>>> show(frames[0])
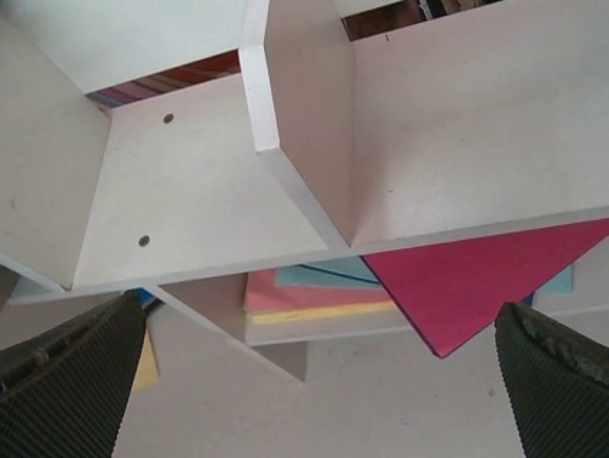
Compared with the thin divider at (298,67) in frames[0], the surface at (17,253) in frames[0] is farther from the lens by 7.9 centimeters.
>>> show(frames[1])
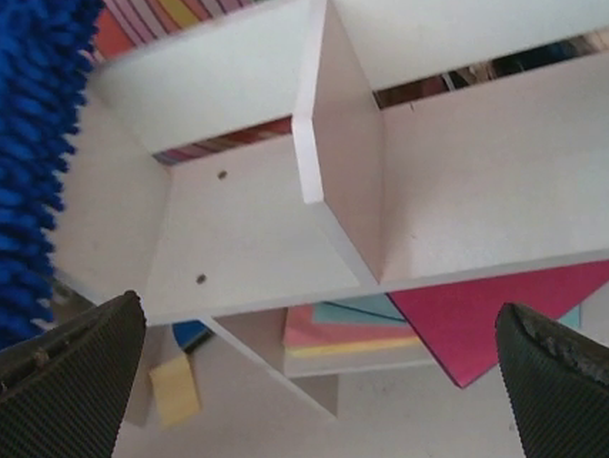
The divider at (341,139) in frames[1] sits 30.8 centimeters from the camera.
